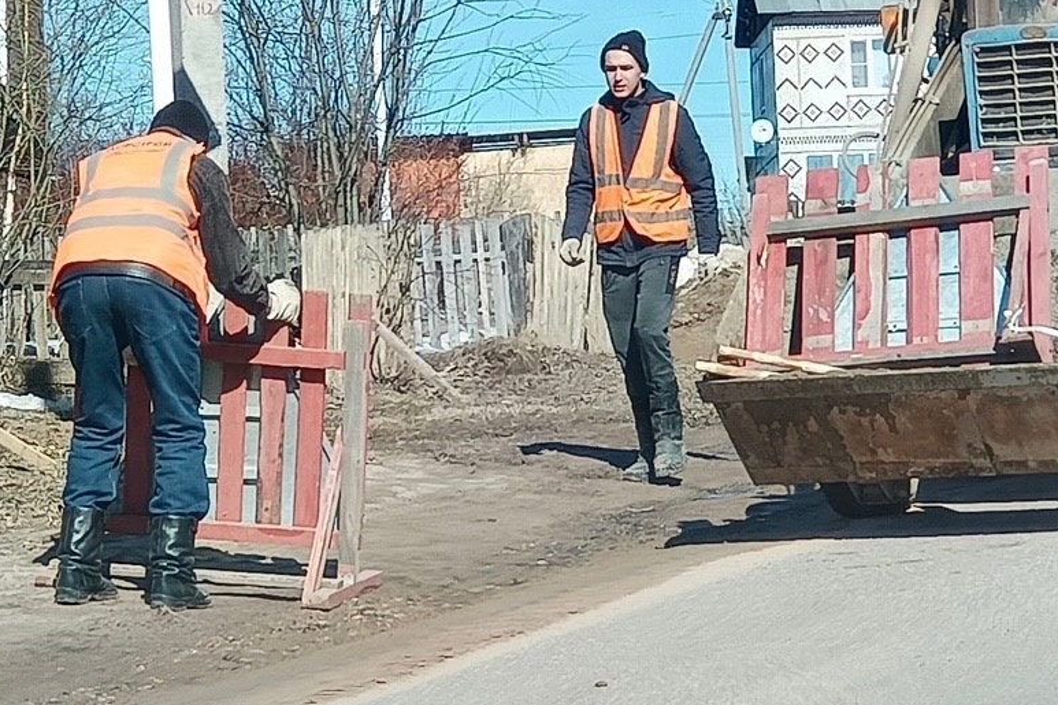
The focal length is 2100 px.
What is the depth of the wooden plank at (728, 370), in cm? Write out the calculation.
Opposite edges: (694, 364), (768, 375)
Real size ≈ 24.1 cm
Apparent size = √((768 - 694)² + (375 - 364)²) = 75 px
Depth = focal length × real size / apparent size = 2100 × 24.1 / 75 = 674.8 cm
